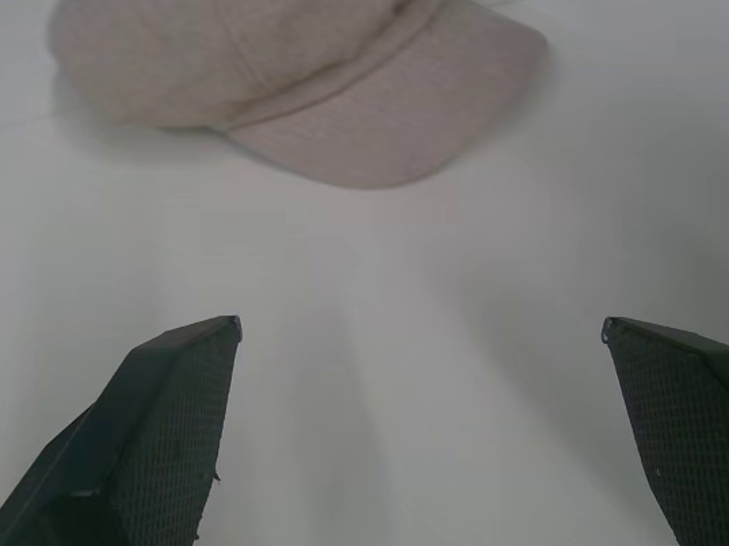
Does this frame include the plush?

No.

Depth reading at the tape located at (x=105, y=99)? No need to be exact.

I can't see the tape here.

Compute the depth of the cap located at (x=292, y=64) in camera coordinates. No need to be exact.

Around 24 cm.

